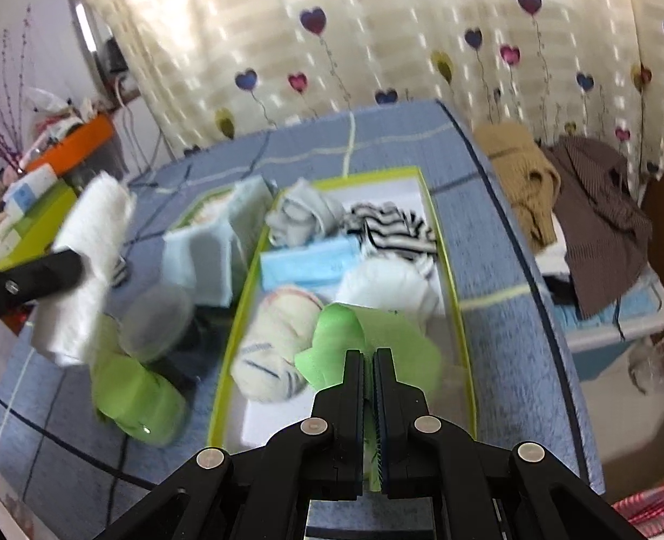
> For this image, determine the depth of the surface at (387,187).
About 344 millimetres.
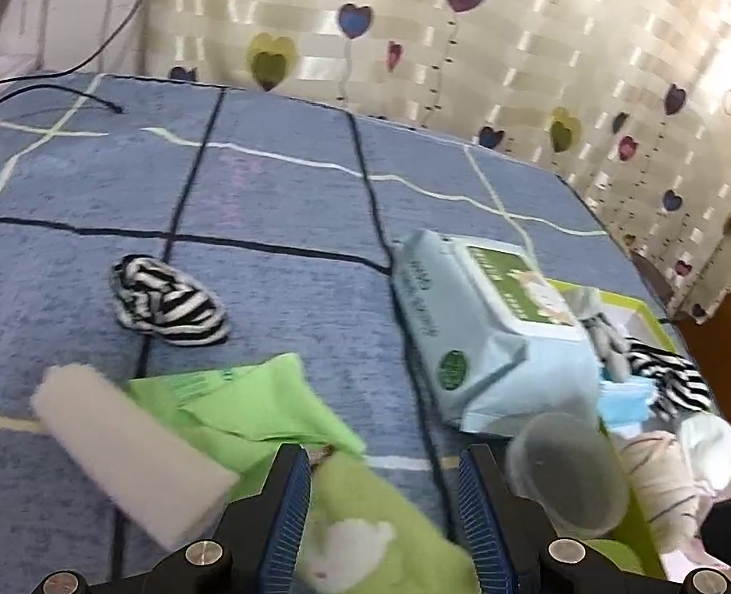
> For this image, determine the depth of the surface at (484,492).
About 95 millimetres.
